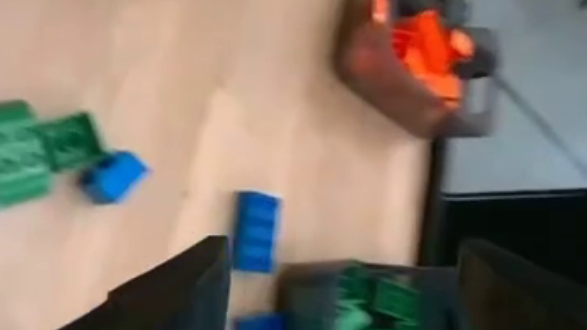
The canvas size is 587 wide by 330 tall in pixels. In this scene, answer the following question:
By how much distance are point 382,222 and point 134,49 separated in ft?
1.037

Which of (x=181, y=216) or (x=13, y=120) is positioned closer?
(x=13, y=120)

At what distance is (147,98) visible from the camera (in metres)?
0.396

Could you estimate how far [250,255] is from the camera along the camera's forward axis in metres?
0.428

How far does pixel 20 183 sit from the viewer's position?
0.313 metres

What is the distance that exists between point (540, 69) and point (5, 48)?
3.204 metres

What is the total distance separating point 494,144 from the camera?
2.598 m

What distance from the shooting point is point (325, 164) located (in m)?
0.520

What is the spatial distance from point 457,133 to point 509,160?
2275 mm

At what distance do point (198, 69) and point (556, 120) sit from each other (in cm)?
316.3

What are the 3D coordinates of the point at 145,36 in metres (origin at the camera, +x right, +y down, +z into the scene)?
(-0.112, -0.097, 0.400)

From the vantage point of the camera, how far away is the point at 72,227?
0.350 meters

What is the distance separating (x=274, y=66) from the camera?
1.598ft

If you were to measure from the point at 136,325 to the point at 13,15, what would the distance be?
0.336 meters

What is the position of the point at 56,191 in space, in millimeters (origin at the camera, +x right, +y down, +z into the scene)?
(-155, 18, 345)

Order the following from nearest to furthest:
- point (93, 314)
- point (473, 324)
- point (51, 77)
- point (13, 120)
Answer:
point (93, 314) < point (473, 324) < point (13, 120) < point (51, 77)

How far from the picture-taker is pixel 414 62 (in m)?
0.575

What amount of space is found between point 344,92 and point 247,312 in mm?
246

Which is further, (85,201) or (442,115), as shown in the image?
(442,115)

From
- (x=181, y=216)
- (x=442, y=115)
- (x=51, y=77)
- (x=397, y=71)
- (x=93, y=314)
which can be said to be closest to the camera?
(x=93, y=314)

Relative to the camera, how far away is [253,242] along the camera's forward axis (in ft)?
1.414

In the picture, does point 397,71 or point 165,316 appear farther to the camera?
point 397,71

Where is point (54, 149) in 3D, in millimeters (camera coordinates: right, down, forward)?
(-150, -10, 332)
